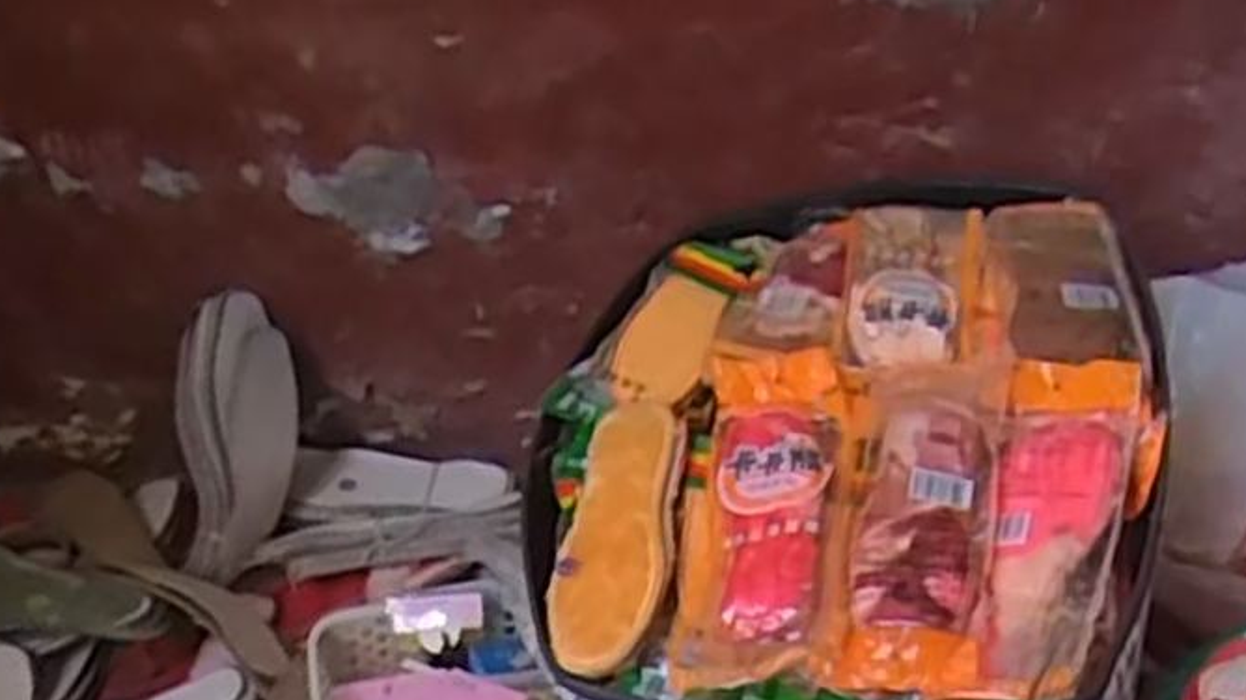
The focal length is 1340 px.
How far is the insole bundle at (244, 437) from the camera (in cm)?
112.1
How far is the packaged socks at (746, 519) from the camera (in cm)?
72.8
